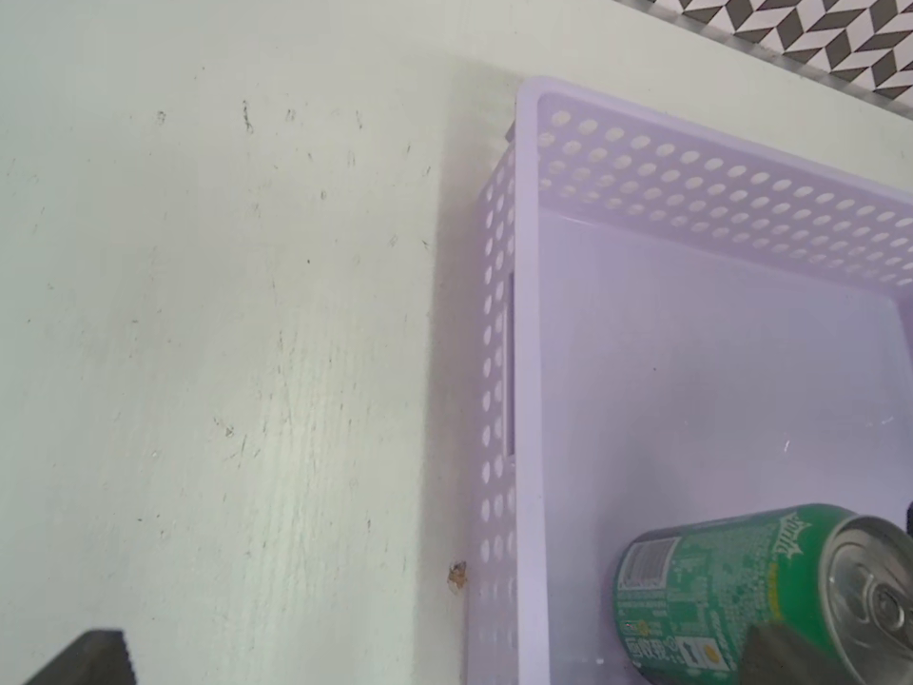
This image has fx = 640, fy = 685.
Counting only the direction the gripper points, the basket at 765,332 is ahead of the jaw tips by 26.9 centimetres.
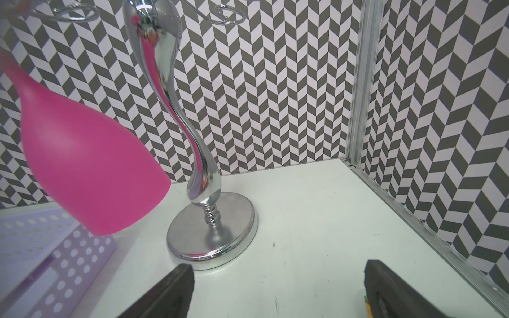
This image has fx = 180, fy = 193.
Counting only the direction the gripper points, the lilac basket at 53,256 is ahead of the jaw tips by 6.3 centimetres.
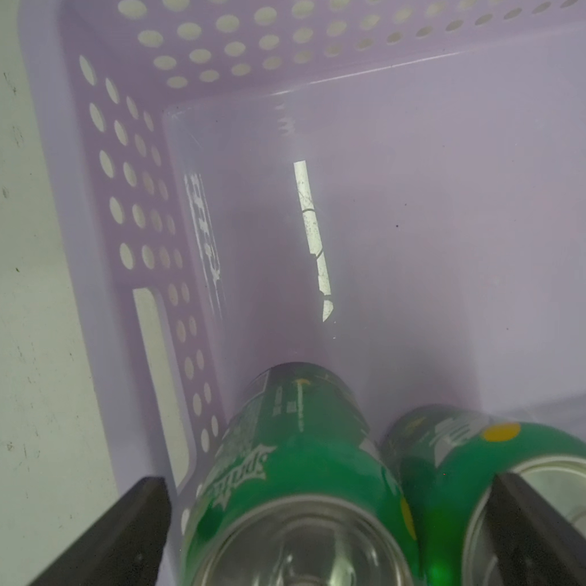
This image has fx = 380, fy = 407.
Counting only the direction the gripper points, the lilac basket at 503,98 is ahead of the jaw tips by 15.7 centimetres.
